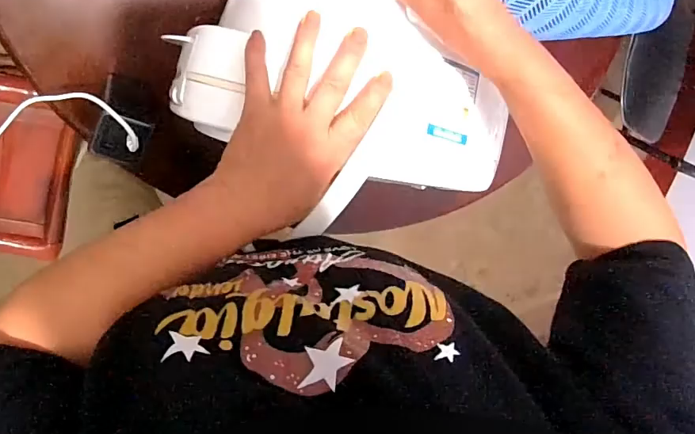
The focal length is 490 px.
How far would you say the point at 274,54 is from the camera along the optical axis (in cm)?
34.3

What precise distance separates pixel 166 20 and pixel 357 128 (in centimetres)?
30.6

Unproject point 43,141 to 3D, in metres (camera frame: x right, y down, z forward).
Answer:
(-0.557, -0.141, 0.767)

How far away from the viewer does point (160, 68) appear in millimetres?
528

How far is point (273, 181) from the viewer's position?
13.10 inches

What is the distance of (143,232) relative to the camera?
0.307 meters

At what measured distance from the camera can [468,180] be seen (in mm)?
441

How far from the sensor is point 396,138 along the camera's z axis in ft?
1.233

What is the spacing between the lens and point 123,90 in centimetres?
51.9

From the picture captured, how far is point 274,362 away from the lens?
0.798ft

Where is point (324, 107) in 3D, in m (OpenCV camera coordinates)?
(-0.015, -0.077, 0.337)

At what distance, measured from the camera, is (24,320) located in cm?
25.4

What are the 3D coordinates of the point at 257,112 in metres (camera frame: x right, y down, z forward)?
(-0.062, -0.073, 0.333)
